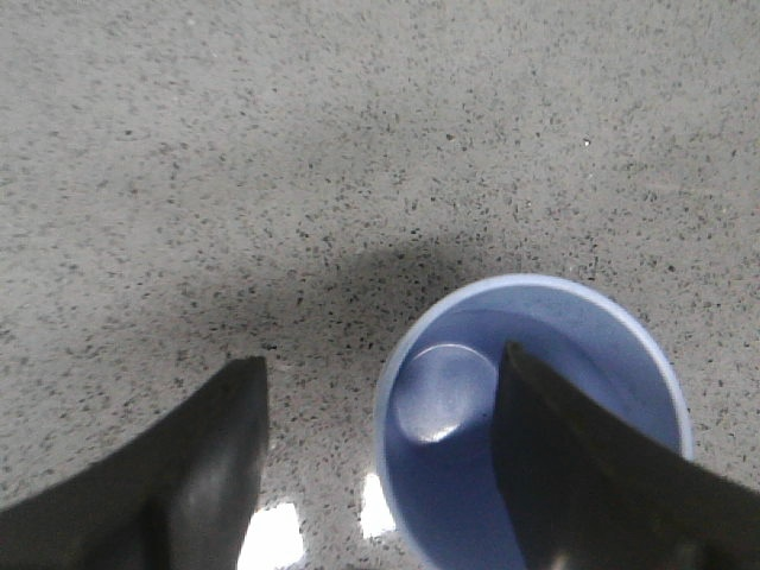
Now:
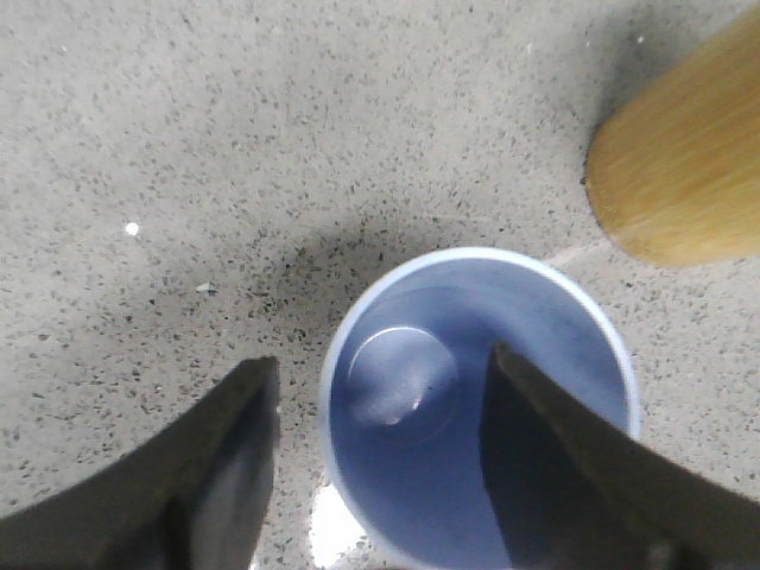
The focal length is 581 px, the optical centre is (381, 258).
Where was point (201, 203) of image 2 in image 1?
[592, 66]
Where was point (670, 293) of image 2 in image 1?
out of view
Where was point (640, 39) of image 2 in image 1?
out of view
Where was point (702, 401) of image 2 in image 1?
out of view
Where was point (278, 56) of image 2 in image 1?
out of view
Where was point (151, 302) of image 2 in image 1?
[537, 134]
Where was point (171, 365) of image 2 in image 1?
[543, 189]
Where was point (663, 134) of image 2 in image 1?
out of view
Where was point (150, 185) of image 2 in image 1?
[554, 41]
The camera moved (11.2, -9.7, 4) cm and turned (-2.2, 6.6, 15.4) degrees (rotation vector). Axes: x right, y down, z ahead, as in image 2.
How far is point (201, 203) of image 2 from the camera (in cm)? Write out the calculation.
Same point in image 1: (592, 66)
Lens distortion: small
Corrected for the turn = (592, 66) rotated by (2.2, -6.6, -15.4) degrees = (462, 7)
Shift in x = 462 − 201 = 261 px
Pixels from centre = 462 − 381 = 81 px
Depth = (focal length × move right − pixels from centre × move ahead) / shift = (581 × 11.2 − 81 × 4) / 261 = (6507.2 − 324) / 261 = 6183.2 / 261 = 23.7 cm
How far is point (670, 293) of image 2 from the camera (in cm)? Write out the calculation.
Same point in image 1: out of view, so can't triangulate
Depth ≈ 26.2 cm
